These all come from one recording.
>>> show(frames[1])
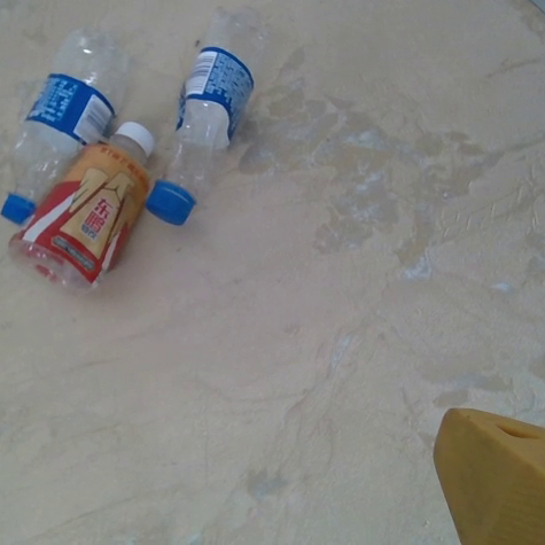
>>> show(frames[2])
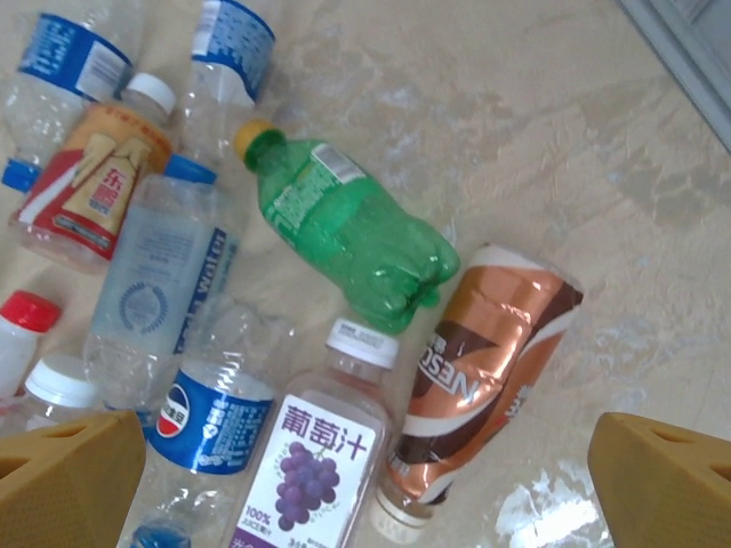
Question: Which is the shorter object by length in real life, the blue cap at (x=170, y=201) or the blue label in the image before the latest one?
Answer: The blue cap

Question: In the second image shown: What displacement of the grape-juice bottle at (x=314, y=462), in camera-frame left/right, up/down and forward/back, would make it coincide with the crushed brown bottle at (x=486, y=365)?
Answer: 8.4 cm right, 5.6 cm up, 2.2 cm back

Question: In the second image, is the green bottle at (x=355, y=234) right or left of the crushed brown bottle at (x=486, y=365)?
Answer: Left

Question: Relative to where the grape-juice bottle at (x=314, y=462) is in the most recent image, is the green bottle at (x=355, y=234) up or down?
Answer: Up

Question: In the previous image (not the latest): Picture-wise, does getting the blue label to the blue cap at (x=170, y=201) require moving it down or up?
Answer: Down

